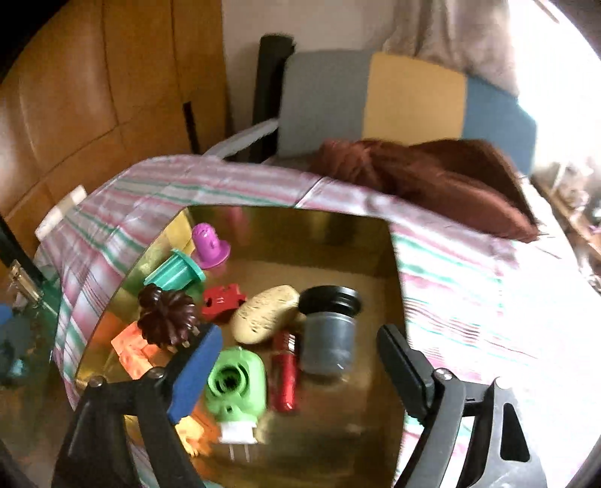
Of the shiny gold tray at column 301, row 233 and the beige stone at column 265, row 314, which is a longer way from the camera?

Of the shiny gold tray at column 301, row 233 and the beige stone at column 265, row 314, the one farther from the camera is the shiny gold tray.

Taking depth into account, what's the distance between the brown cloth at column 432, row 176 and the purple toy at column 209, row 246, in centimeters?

Between the brown cloth at column 432, row 176 and the purple toy at column 209, row 246, the distance is 38.5 centimeters.

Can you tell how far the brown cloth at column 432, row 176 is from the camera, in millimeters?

From where the picture was taken, the brown cloth at column 432, row 176 is about 348 millimeters away.

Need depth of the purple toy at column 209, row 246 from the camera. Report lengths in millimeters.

The purple toy at column 209, row 246 lies at roughly 260 millimeters from the camera.

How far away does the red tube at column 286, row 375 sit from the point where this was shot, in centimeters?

The range from the camera to the red tube at column 286, row 375 is 16.6 centimeters.

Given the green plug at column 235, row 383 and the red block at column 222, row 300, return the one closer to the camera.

Measured from the camera, the closer of the green plug at column 235, row 383 and the red block at column 222, row 300 is the green plug.

